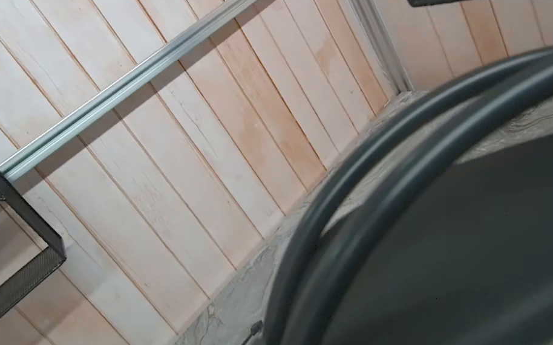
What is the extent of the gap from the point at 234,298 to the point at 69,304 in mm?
263

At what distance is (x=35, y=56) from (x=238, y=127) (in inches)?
14.15

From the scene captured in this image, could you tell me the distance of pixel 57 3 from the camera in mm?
624

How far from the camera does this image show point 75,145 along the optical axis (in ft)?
2.169

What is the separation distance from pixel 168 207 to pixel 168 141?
0.367ft

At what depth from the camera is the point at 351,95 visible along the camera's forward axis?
3.066 feet

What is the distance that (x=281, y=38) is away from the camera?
831 mm

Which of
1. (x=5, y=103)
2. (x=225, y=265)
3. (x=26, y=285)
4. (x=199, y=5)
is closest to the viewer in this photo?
(x=26, y=285)

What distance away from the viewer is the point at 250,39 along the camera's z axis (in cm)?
79.6

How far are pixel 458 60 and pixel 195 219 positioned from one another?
62.2 cm

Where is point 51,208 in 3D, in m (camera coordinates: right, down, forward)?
(-0.354, 0.049, 0.654)

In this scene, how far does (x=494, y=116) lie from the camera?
0.069m

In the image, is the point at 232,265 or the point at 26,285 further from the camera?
the point at 232,265

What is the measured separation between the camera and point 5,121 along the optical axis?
0.610 metres

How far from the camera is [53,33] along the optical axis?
62.6 centimetres

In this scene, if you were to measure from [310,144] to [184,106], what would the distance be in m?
0.289

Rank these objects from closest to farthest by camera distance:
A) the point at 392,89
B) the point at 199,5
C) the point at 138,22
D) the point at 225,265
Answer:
1. the point at 138,22
2. the point at 199,5
3. the point at 225,265
4. the point at 392,89

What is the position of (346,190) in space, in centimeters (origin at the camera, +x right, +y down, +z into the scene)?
(1.7, 0.4, 10.0)

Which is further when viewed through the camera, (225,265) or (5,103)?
(225,265)

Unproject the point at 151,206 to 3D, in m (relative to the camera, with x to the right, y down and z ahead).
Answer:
(-0.220, 0.054, 0.732)

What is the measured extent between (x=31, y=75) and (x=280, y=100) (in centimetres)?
44.6

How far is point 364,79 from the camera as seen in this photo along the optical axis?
951 mm

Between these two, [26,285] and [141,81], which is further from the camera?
[141,81]
